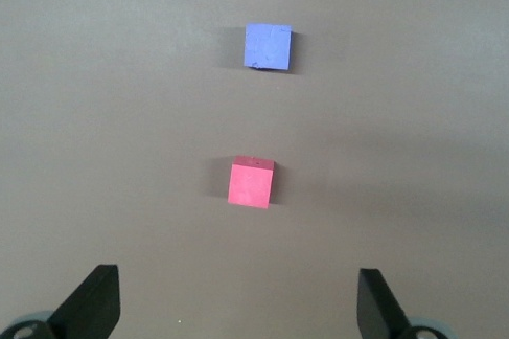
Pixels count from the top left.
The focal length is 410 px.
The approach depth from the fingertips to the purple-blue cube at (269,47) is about 40.5 cm.
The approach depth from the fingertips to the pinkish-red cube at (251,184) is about 42.3 cm.
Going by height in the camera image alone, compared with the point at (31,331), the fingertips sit higher.
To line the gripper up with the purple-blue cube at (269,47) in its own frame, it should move 1.6 cm to the right and 15.1 cm up.
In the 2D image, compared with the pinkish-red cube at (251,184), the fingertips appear lower.
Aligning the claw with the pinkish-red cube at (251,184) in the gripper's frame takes 1.0 cm to the left and 4.2 cm down.
